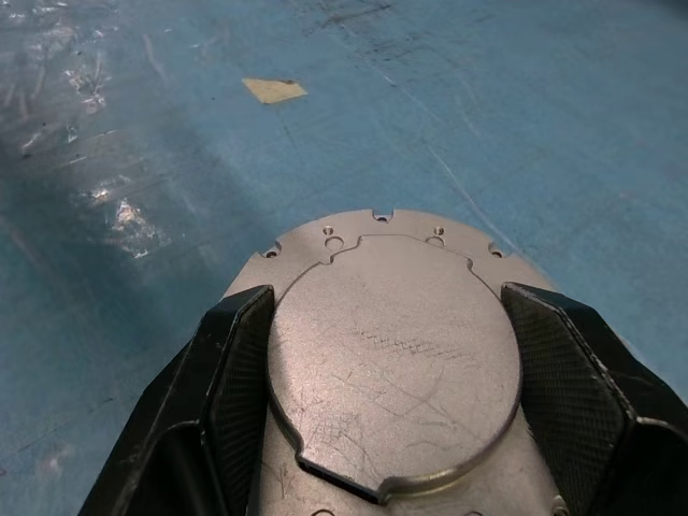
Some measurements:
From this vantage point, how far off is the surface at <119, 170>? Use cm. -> approx. 18cm
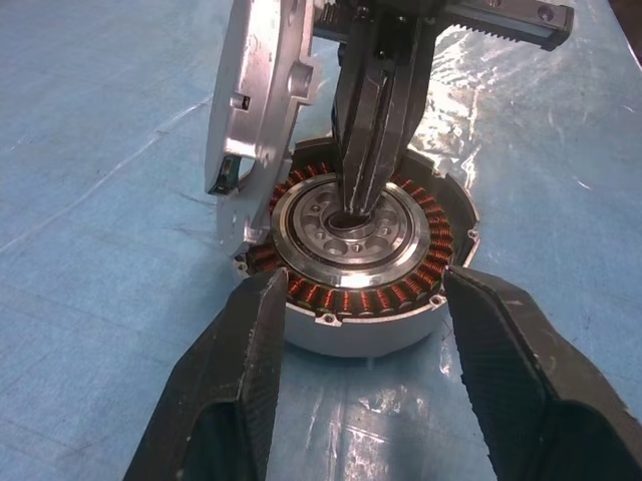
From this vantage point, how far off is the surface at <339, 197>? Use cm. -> approx. 15cm
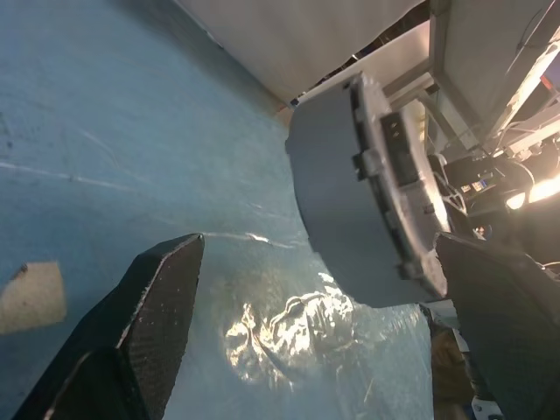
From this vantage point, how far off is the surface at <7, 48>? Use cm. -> approx. 18cm
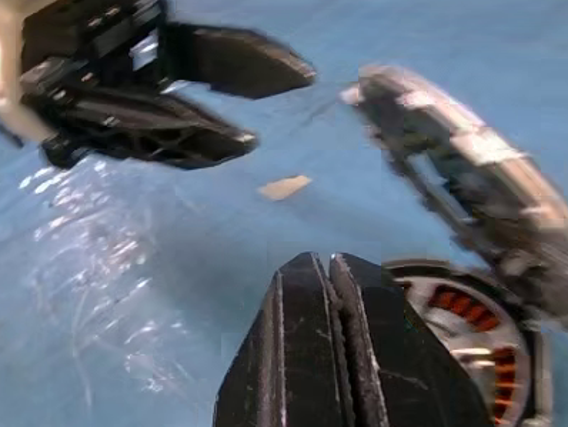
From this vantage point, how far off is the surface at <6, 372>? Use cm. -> approx. 29cm
